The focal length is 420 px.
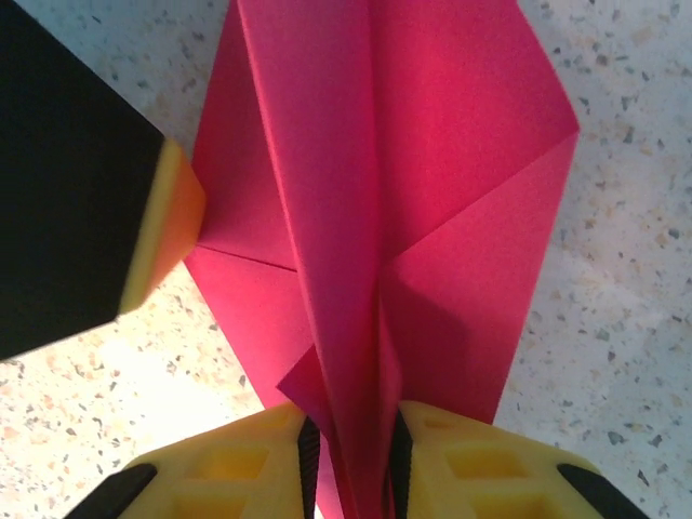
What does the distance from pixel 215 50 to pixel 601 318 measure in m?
0.127

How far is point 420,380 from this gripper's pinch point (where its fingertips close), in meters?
0.022

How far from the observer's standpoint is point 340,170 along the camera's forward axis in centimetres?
8.9

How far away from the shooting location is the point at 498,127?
105 millimetres

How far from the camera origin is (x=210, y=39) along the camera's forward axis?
11.9 cm

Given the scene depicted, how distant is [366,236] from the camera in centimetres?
9.6

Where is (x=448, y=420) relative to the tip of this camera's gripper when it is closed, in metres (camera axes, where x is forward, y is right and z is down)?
(-0.016, 0.017, -0.006)

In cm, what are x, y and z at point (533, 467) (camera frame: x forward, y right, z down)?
(6.2, 2.7, 3.0)

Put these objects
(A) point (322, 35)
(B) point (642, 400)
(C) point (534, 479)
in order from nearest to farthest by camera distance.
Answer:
1. (C) point (534, 479)
2. (A) point (322, 35)
3. (B) point (642, 400)

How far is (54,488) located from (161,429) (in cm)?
3.7

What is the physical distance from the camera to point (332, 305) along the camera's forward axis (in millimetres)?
84

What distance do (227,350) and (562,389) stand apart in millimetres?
90

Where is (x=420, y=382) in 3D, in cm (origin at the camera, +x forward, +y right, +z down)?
(10.7, 1.8, 3.0)

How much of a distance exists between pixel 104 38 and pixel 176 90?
0.027 metres

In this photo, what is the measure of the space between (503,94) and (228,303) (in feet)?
0.293

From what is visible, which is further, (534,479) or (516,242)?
(516,242)

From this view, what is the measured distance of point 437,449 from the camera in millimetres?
68

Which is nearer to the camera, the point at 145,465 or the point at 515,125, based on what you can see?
the point at 145,465

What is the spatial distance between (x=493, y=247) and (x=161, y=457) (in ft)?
0.273

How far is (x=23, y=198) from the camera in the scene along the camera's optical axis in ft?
0.203

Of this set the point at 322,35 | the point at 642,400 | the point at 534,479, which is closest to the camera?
the point at 534,479

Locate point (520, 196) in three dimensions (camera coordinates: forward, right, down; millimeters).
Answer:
(104, 43, -17)

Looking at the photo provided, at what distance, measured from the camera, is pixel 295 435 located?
0.237 feet

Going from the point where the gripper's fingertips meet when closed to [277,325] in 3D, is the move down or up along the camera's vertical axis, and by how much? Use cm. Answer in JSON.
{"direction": "up", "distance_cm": 1.8}

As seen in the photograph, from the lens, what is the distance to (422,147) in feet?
0.354

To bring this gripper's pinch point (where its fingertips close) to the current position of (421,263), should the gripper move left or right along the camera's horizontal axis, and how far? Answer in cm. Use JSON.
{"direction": "right", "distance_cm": 1.7}

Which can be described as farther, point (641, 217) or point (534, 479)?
point (641, 217)
